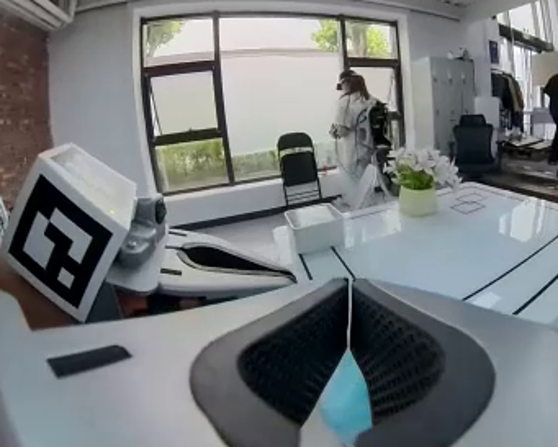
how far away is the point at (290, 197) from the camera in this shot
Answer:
3109 mm.
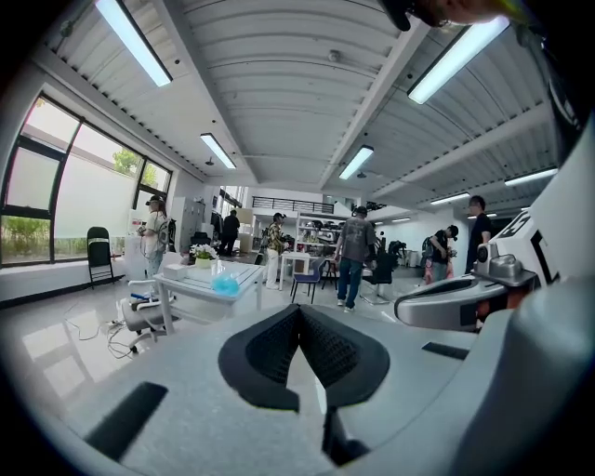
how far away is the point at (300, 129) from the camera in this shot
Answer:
2055 mm.
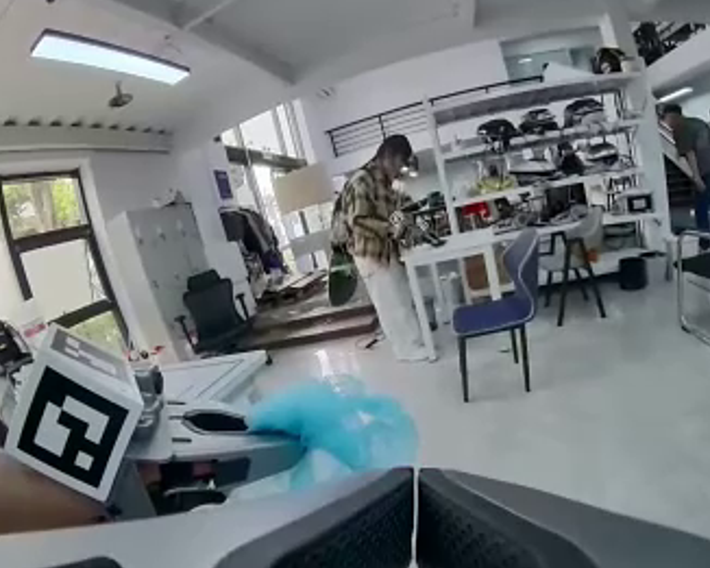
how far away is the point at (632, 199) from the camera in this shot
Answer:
2311 mm.
